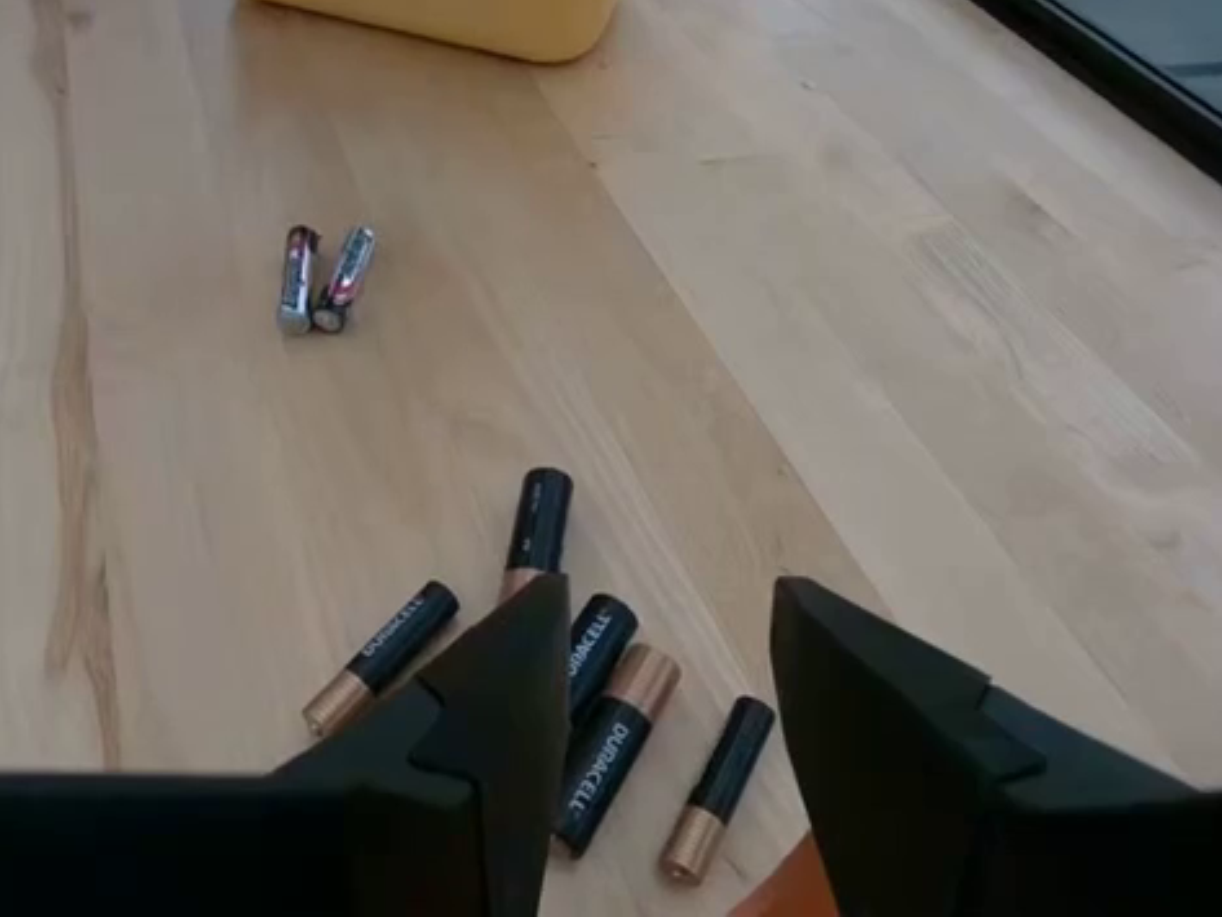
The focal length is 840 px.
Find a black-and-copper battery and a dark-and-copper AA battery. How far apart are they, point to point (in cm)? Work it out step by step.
Black-and-copper battery: pixel (427, 610), depth ≈ 19.8 cm
Dark-and-copper AA battery: pixel (605, 747), depth ≈ 18.3 cm
Offset across the image ≈ 5.0 cm
Depth offset = 19.8 − 18.3 = 1.5 cm
Distance = √(offset across the image² + depth offset²) = √(5.0² + 1.5²) = 5.2 cm
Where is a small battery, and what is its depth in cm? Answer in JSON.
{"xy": [342, 293], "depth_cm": 26.3}
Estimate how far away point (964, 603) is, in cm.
22.8
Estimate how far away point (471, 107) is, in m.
0.354
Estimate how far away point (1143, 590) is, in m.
0.238
